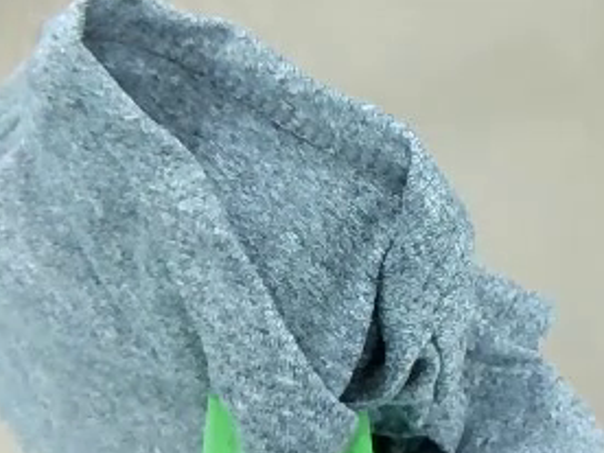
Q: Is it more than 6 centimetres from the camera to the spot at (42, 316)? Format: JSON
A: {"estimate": true}
